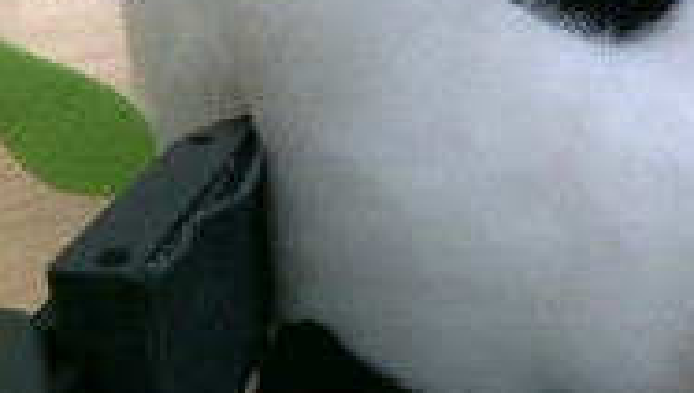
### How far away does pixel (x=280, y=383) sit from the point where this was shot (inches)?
3.5

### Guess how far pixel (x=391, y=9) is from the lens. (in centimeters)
8.1

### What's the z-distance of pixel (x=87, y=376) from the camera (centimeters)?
7.2

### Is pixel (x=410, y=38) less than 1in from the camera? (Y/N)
N

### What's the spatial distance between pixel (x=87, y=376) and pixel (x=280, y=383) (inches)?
0.9

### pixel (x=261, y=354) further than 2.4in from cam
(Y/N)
Y

